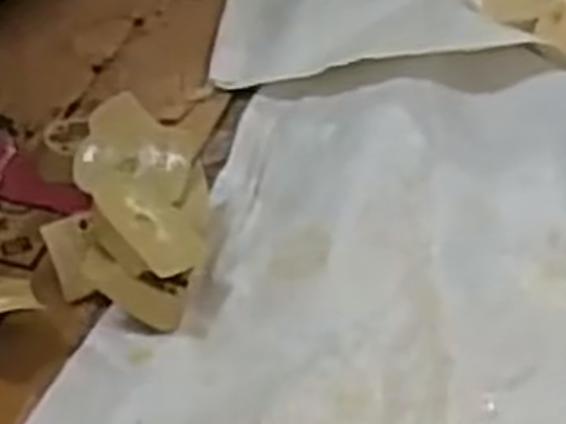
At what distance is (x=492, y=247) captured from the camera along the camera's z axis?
589 mm

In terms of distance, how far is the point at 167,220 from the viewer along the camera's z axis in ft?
1.793

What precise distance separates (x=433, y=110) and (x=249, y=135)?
0.108 metres

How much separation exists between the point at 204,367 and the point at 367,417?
81 mm

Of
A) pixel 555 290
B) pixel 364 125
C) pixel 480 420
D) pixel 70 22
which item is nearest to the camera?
pixel 480 420

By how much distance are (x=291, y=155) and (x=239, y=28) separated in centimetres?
14.0

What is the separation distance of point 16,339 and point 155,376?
0.225 ft

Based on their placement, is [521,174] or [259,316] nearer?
[259,316]

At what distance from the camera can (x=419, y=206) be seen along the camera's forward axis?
606 mm

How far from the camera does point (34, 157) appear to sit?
0.645 m

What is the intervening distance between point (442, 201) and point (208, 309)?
0.141 meters

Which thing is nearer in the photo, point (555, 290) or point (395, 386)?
point (395, 386)

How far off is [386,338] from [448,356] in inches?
1.28

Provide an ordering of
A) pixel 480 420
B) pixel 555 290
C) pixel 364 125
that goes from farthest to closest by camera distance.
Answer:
1. pixel 364 125
2. pixel 555 290
3. pixel 480 420

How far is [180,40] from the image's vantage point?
73.8 centimetres

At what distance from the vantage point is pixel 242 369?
0.522 m

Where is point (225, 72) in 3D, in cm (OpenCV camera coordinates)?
(-3.4, -8.5, 71.0)

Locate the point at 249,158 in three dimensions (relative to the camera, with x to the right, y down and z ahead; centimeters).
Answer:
(-1.8, -3.0, 64.9)

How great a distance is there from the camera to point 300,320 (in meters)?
0.534

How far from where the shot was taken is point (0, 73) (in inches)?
27.64

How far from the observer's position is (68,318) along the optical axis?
0.556 metres

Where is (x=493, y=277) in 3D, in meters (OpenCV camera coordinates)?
(0.105, 0.033, 0.576)
